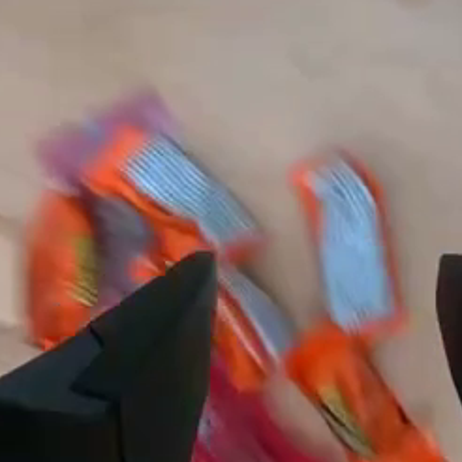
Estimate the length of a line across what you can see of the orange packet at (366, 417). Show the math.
True size ≈ 2.7 cm
Edges: (338, 438), (393, 399)
Size in pixels = √((393 - 338)² + (438 - 399)²) = 67 px
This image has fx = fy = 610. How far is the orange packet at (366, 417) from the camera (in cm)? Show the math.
Distance from the camera = focal length × true size / size in pixels = 610 × 2.7 / 67 = 24.6 cm
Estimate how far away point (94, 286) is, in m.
0.27
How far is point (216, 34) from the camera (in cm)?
26.7
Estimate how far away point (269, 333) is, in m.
0.24
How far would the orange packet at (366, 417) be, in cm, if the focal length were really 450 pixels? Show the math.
Distance from the camera = focal length × true size / size in pixels = 450 × 2.7 / 67 = 18.1 cm
